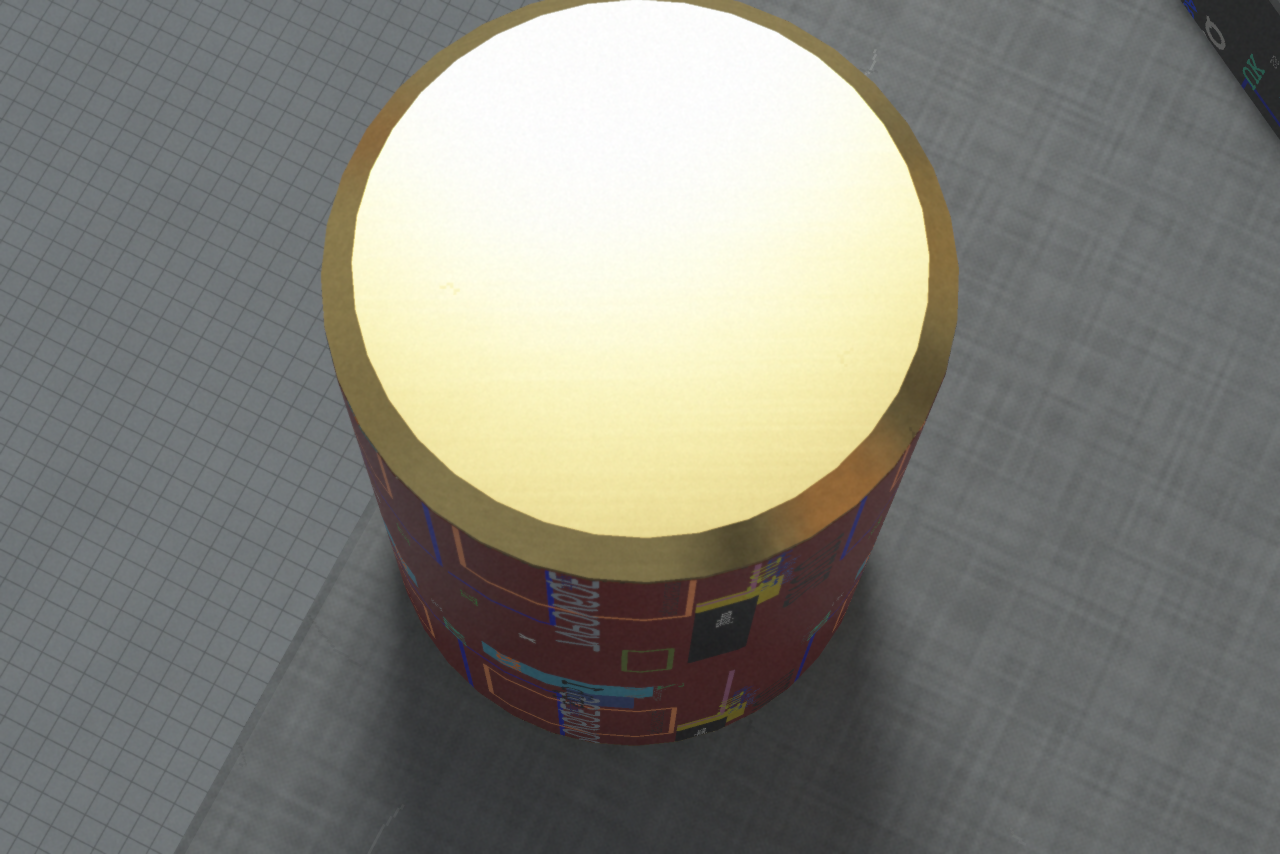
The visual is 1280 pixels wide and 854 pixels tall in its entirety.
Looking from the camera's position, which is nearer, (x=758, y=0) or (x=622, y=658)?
(x=622, y=658)

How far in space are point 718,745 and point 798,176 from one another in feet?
0.392

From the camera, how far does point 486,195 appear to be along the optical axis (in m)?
0.273

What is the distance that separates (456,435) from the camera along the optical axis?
264 mm

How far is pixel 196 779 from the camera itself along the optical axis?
42.88 inches

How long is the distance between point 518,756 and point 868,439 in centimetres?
11.9

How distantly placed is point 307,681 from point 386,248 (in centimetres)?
11.5

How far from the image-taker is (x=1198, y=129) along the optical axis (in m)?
0.398

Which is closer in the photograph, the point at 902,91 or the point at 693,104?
the point at 693,104

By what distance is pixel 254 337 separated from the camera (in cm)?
115.6

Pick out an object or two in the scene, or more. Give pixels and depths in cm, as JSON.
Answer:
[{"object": "can", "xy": [637, 352], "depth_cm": 26.8}]

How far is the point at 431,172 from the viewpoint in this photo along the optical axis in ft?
0.899

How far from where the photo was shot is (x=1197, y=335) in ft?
1.269

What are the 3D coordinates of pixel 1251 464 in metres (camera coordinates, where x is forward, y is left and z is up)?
(0.380, -0.098, -0.006)

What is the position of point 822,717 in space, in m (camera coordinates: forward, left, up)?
(0.367, -0.028, -0.045)

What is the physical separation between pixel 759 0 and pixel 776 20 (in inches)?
4.83

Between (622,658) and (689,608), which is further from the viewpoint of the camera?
(622,658)

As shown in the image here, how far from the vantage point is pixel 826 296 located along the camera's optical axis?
27.0cm
